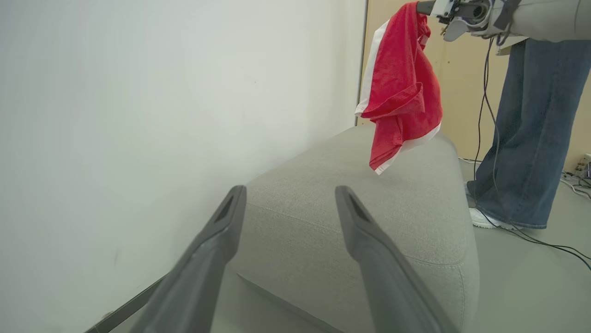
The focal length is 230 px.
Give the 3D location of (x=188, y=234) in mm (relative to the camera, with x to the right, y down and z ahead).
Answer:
(-346, 237, 729)

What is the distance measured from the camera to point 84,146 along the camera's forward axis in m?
0.460

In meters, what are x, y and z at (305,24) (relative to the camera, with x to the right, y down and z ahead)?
(0.056, -0.674, 1.090)

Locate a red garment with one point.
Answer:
(402, 92)

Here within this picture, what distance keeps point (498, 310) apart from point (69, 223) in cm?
107.4

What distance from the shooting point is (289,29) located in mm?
978

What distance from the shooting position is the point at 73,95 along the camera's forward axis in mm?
428

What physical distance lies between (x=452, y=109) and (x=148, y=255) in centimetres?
188.4

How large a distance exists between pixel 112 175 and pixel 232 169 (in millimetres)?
387

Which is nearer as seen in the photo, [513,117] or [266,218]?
[266,218]

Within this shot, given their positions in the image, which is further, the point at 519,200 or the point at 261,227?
the point at 519,200

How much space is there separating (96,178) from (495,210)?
1328 millimetres

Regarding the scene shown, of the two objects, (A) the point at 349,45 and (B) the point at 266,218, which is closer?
(B) the point at 266,218

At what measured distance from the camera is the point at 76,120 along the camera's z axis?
1.445 ft

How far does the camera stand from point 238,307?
0.625m

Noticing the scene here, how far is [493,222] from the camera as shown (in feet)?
2.933

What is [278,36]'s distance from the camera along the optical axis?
3.016 feet

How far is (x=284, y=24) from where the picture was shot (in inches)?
37.12
